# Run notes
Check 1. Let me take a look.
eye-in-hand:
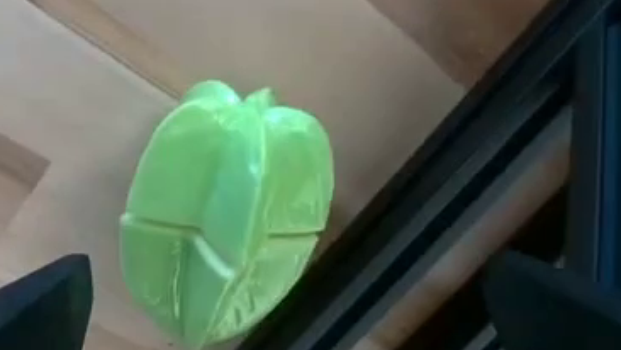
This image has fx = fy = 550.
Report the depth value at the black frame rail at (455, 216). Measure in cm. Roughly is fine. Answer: About 17 cm
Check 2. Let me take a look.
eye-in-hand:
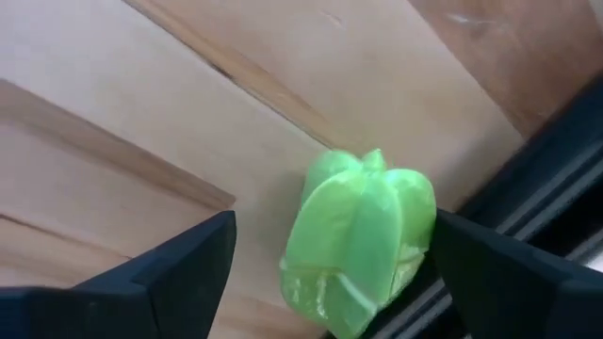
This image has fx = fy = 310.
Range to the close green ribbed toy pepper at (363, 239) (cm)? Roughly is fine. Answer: About 9 cm
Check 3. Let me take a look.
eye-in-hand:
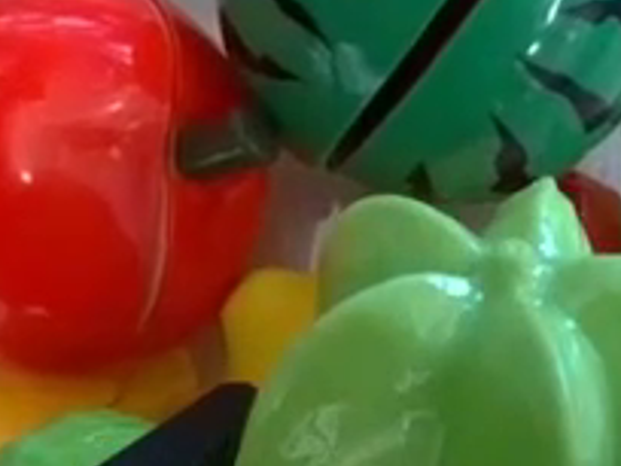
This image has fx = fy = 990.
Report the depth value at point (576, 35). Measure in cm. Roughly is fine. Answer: About 13 cm
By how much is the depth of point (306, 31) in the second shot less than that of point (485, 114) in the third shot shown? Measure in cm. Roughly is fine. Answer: 4 cm
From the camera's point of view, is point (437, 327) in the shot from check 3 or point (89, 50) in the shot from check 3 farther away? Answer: Point (89, 50) in the shot from check 3
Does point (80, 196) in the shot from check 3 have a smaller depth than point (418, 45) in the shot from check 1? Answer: Yep
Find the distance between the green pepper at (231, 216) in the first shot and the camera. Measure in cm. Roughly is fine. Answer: About 13 cm
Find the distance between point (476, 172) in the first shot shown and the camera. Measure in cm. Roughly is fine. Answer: About 16 cm
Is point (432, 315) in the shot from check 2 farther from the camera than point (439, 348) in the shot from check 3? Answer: Yep
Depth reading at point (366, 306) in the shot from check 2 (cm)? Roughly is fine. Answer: About 10 cm
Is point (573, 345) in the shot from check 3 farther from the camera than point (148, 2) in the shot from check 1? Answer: Nope
